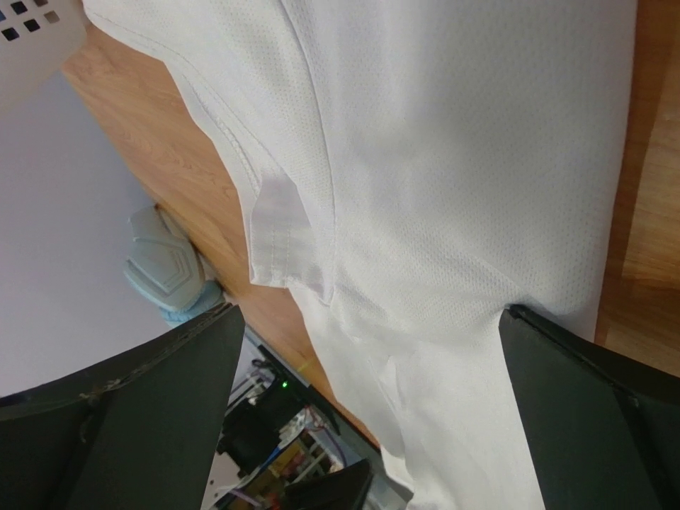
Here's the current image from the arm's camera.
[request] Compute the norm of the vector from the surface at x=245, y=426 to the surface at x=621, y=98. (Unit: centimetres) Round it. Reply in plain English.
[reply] Straight line: 68 centimeters.
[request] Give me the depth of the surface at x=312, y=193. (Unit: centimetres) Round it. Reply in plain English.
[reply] Roughly 19 centimeters.
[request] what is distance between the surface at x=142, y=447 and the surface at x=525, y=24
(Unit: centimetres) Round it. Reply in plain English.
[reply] 11 centimeters
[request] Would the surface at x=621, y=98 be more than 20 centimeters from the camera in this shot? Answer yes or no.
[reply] no
